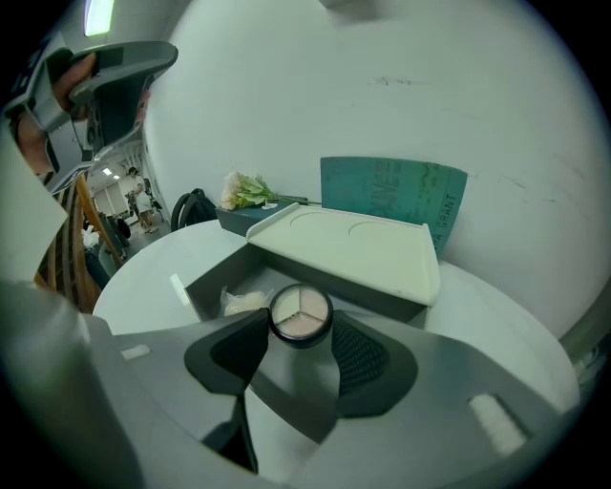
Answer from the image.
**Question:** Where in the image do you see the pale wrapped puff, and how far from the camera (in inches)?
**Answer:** (243, 301), 6 in

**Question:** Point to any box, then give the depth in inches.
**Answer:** (216, 275), 7 in

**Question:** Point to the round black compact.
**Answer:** (300, 315)

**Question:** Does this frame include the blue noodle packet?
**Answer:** No.

